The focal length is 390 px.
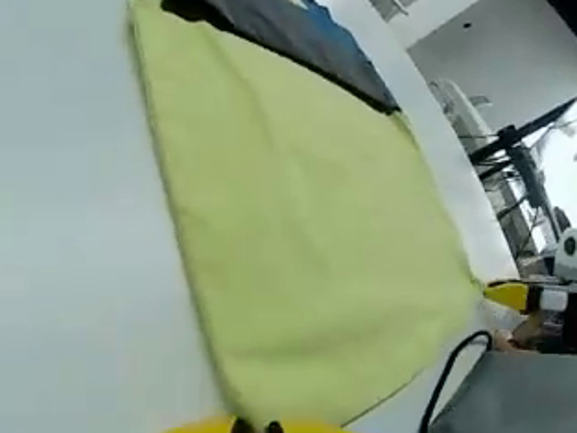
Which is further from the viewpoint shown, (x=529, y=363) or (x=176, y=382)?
(x=529, y=363)

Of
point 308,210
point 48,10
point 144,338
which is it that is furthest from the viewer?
point 308,210

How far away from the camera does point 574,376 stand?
253 mm

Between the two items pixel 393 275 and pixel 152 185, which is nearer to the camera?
pixel 152 185

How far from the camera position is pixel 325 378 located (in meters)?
0.156

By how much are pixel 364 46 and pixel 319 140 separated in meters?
0.371

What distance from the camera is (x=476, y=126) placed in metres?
2.093

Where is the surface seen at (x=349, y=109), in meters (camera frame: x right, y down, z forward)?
(0.054, -0.094, 0.330)

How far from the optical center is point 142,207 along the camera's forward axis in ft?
0.427

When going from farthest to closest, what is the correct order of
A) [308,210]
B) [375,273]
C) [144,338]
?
1. [375,273]
2. [308,210]
3. [144,338]

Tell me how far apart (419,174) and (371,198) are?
0.155m

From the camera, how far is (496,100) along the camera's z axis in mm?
4298

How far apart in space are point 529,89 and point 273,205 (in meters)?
5.190

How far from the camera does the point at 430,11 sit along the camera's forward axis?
12.564ft

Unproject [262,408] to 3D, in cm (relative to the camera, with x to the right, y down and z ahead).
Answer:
(-0.8, 6.7, 12.5)

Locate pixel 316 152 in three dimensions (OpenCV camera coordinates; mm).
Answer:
(18, -41, 242)

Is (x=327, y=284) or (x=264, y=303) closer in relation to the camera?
(x=264, y=303)

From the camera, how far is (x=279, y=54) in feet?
0.918

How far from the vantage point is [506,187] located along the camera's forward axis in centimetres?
180.5

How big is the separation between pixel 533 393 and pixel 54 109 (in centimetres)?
37.1

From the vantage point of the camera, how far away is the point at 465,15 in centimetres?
435.8

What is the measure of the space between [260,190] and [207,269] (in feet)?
0.186

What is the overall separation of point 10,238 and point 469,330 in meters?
0.359
